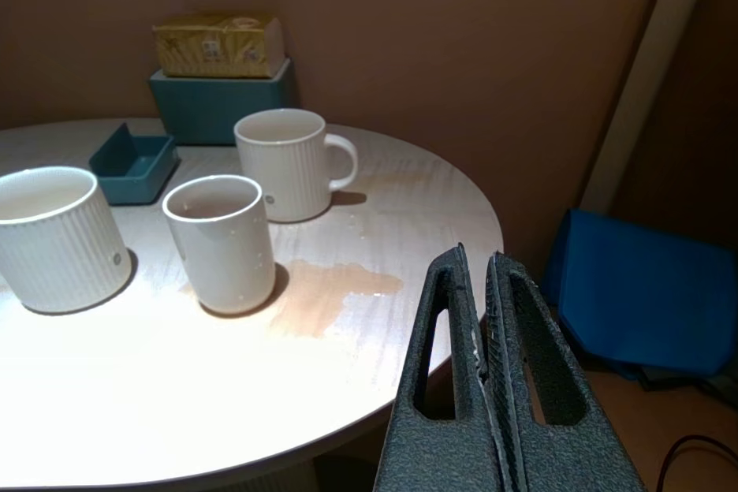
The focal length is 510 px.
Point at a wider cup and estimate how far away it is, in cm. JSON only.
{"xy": [47, 237], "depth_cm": 39.2}
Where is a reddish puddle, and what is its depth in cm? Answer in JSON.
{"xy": [326, 294], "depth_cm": 47.1}
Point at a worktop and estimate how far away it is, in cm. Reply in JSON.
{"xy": [173, 378], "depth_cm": 38.4}
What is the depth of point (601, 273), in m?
0.807
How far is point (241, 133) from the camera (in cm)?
53.7
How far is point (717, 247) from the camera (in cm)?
85.9
